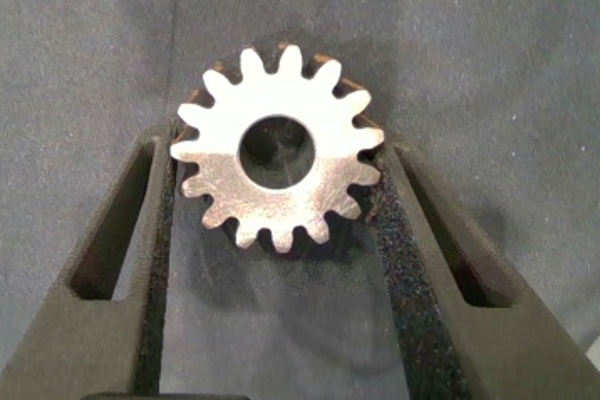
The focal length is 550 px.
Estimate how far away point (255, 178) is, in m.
0.12
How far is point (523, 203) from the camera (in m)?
0.13
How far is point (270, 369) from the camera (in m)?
0.15
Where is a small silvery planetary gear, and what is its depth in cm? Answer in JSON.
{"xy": [279, 107], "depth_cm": 11.3}
